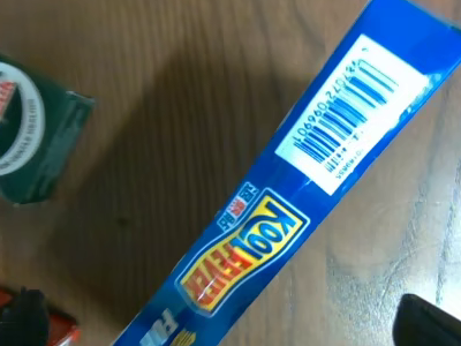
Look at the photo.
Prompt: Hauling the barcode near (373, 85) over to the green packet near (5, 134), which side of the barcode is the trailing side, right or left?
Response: right

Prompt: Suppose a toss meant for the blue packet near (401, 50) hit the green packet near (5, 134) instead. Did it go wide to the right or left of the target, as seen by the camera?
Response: left

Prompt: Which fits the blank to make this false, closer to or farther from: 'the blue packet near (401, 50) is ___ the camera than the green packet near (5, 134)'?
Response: farther from

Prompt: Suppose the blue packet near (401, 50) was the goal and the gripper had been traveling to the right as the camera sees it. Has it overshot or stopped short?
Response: stopped short

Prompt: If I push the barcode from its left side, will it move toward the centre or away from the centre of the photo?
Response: away from the centre

